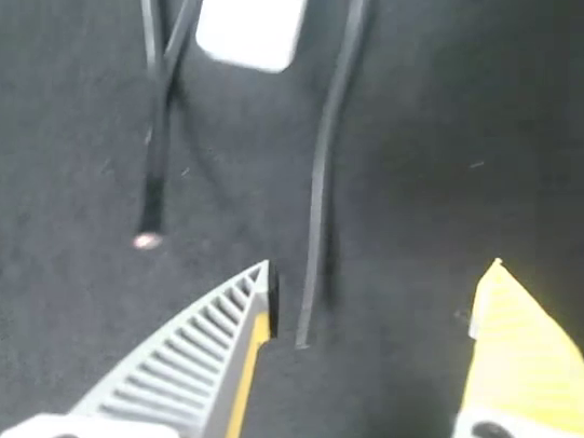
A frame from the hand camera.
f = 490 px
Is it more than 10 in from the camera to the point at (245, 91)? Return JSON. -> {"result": false}
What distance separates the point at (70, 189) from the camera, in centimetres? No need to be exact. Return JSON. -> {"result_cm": 19}
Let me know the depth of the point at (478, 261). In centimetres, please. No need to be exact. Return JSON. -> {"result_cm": 18}
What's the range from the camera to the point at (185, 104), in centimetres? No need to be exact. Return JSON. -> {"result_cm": 18}
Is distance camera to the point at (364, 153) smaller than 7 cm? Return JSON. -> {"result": false}
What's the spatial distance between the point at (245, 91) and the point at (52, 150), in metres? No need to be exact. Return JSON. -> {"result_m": 0.08}
